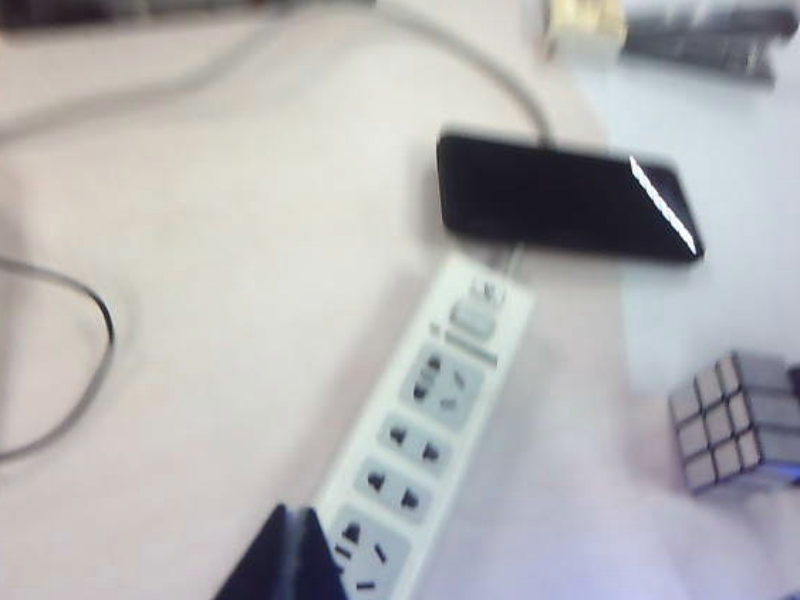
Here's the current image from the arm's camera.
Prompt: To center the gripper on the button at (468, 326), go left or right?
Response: right

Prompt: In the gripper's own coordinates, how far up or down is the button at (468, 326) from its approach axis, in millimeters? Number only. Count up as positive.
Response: -110

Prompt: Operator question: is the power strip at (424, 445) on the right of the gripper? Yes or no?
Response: Yes

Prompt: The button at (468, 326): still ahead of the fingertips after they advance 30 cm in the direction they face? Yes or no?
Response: No

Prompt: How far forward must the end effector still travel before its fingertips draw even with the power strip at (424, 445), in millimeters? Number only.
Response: 155

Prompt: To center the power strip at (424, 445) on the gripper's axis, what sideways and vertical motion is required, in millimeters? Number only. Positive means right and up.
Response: [39, -140]

